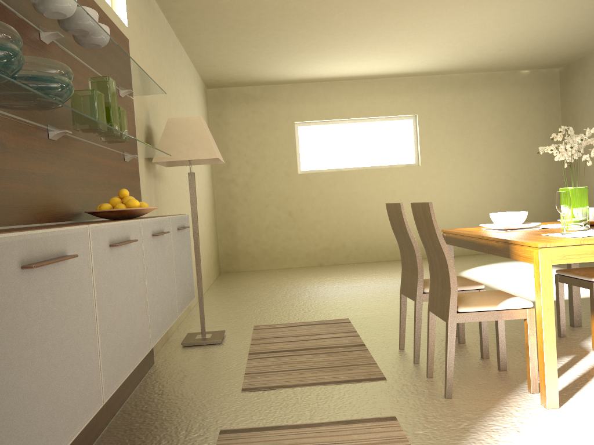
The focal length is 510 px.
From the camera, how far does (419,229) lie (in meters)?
2.92

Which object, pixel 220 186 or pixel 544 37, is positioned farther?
pixel 220 186

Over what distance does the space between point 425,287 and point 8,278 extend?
2606mm

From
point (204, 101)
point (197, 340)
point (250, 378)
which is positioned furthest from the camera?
point (204, 101)

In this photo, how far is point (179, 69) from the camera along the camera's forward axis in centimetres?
576

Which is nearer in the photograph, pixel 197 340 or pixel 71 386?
pixel 71 386

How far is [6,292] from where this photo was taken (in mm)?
1083

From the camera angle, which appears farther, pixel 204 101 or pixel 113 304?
pixel 204 101

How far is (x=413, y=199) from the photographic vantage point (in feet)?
27.8

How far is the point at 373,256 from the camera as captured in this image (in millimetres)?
8482

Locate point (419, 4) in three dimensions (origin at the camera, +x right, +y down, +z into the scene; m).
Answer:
(1.25, -2.22, 5.24)

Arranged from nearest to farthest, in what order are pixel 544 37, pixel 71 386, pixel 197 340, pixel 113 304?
pixel 71 386
pixel 113 304
pixel 197 340
pixel 544 37

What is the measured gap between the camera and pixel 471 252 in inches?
337

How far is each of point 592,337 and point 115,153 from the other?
3.16m

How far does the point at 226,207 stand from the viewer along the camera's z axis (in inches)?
329

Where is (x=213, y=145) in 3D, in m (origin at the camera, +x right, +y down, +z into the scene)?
(-0.64, -0.59, 3.91)

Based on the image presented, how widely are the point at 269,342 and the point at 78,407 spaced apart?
102 inches

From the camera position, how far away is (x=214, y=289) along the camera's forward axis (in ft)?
22.3

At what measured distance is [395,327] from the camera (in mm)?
4179

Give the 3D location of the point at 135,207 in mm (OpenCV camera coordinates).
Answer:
(-745, -68, 2371)

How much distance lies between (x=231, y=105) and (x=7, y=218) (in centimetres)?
680

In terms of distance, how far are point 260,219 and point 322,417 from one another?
19.6ft

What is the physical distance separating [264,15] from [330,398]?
3.98 metres
